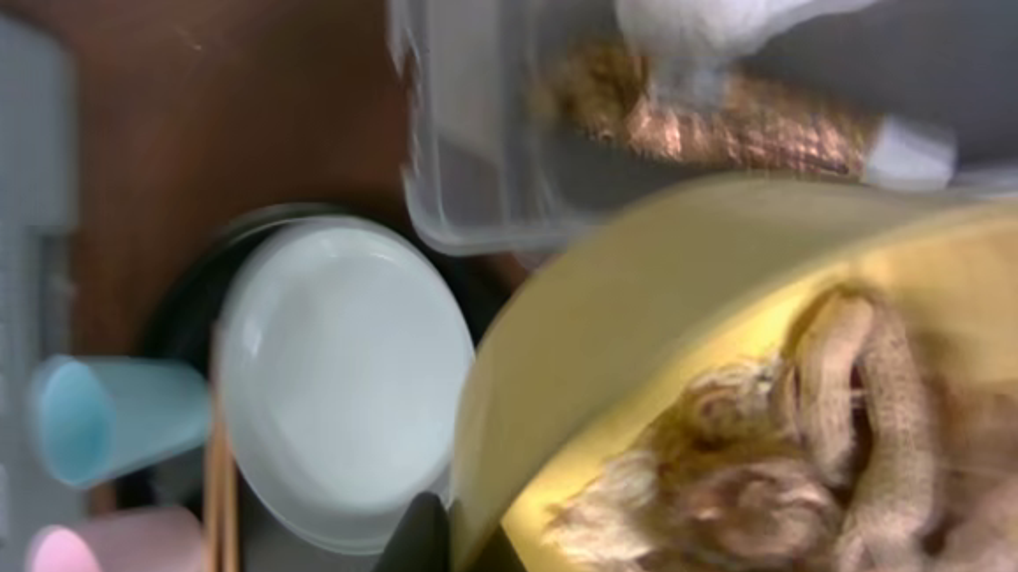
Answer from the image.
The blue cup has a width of seven centimetres.
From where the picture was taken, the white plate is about thirty-four centimetres away.
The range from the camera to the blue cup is thirty-four centimetres.
